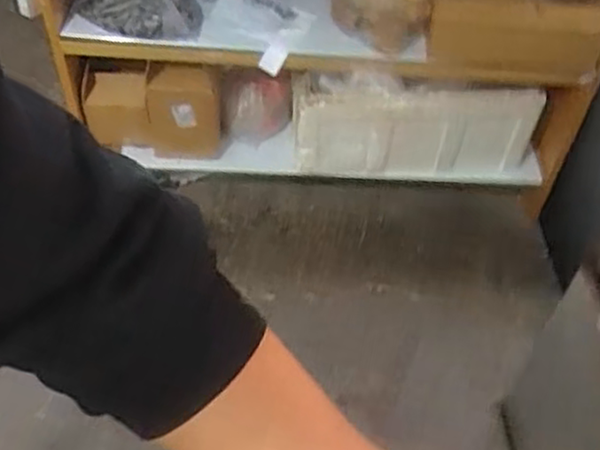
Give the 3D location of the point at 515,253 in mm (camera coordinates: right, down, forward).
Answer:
(464, 61, 1511)

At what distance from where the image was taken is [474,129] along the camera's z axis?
1517 millimetres

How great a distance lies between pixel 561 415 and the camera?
2.177 ft

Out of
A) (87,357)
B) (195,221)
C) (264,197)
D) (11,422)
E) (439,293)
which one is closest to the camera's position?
(87,357)

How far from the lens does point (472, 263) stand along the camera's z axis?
1.536m

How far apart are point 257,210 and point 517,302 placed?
0.641 metres

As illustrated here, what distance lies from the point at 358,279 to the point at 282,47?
548mm

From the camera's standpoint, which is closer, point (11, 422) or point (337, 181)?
point (11, 422)

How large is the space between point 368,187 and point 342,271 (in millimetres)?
307

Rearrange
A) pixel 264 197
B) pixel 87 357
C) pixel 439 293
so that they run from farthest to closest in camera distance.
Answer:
pixel 264 197
pixel 439 293
pixel 87 357

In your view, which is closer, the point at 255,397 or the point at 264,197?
the point at 255,397

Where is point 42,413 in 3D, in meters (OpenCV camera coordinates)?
(-0.512, 0.373, 1.437)

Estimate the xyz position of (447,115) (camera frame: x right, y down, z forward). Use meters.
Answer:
(0.316, -0.234, 1.495)

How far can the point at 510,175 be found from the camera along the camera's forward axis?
62.69 inches

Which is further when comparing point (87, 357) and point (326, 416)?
point (326, 416)

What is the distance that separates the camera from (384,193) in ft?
6.038

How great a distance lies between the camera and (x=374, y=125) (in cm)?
149.4

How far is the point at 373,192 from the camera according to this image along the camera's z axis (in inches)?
72.07

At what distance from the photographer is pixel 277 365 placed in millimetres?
387

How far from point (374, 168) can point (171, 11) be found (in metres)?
0.556

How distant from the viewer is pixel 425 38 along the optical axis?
1.376m

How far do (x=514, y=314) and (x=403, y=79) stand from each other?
0.569m

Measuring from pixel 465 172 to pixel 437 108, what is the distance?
0.201 meters
